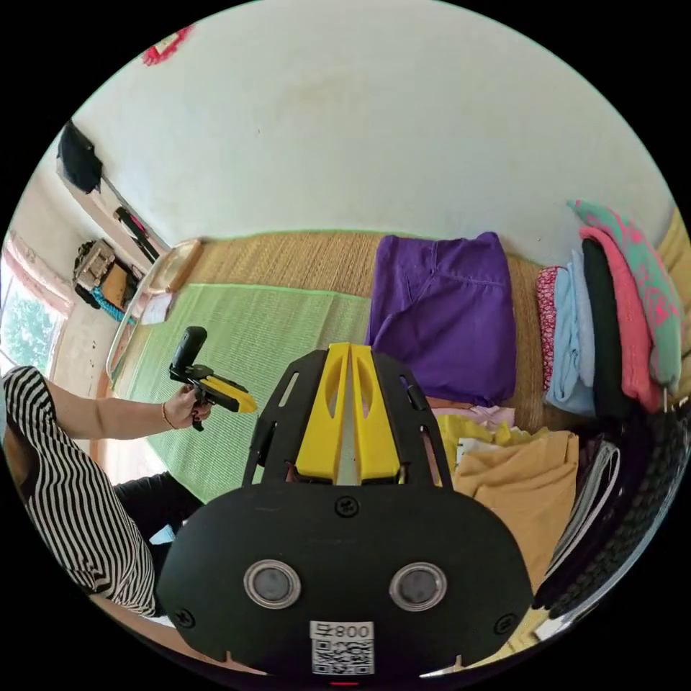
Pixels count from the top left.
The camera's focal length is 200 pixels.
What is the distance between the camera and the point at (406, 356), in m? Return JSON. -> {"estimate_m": 0.336}
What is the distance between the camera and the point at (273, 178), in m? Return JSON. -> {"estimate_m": 0.444}
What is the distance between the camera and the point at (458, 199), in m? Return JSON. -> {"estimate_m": 0.367}
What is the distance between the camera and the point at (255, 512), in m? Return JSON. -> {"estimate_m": 0.041}
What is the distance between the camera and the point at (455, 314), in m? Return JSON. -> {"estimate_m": 0.341}
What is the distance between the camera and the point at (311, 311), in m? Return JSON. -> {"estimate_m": 0.478}
